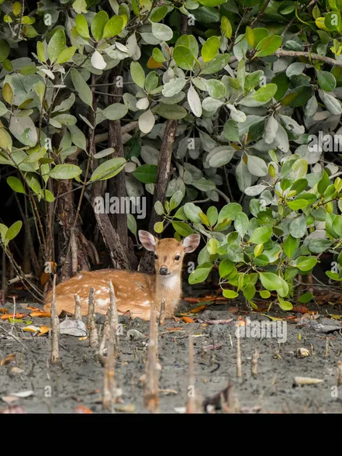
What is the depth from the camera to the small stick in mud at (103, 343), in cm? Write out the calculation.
Edge pixels: (106, 319), (101, 366)
True size parallel to the image plane ≈ 27.3 cm
Size in the image = √((106 − 101)² + (366 − 319)²) = 47 px
Focal length ≈ 790 px
Depth = focal length × true size ÷ size in the image = 790 × 27.3 ÷ 47 = 458.9 cm
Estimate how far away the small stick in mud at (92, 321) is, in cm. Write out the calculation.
Edge pixels: (91, 288), (96, 347)
True size parallel to the image plane ≈ 38.9 cm
Size in the image = √((96 − 91)² + (347 − 288)²) = 59 px
Depth = focal length × true size ÷ size in the image = 790 × 38.9 ÷ 59 = 520.9 cm
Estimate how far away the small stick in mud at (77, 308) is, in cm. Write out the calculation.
Edge pixels: (77, 294), (77, 319)
True size parallel to the image plane ≈ 17.5 cm
Size in the image = 319 − 294 = 25 px
Depth = focal length × true size ÷ size in the image = 790 × 17.5 ÷ 25 = 553.0 cm
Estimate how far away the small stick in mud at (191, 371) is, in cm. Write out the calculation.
Edge pixels: (192, 334), (192, 413)
True size parallel to the image plane ≈ 35.5 cm
Size in the image = 413 − 334 = 79 px
Depth = focal length × true size ÷ size in the image = 790 × 35.5 ÷ 79 = 355.0 cm
